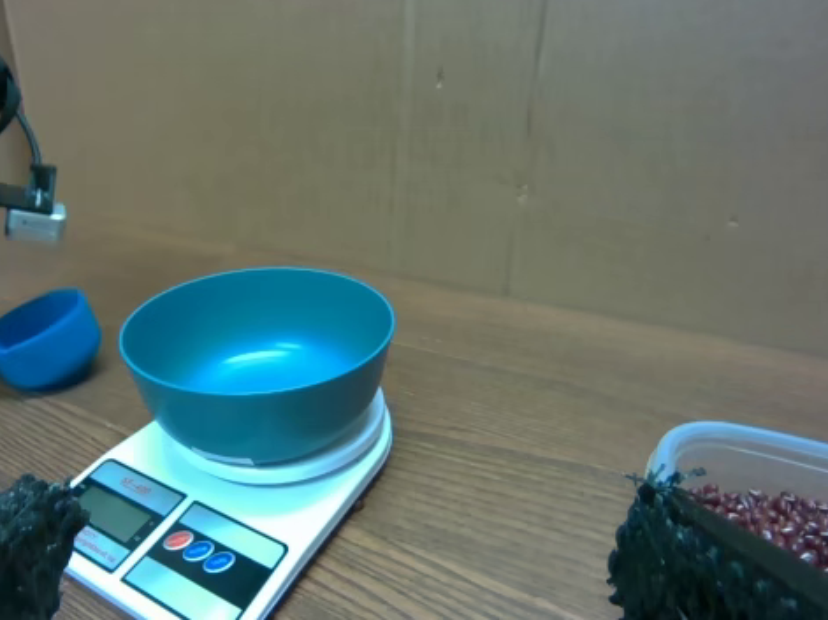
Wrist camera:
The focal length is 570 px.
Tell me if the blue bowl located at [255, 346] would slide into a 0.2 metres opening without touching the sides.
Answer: yes
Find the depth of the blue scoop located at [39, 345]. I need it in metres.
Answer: About 0.435 metres.
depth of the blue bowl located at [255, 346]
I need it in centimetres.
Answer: Approximately 43.2 centimetres.
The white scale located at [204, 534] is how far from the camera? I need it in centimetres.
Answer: Close to 30.7 centimetres.
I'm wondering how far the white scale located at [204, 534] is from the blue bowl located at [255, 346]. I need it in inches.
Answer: I'd say 6.1 inches.
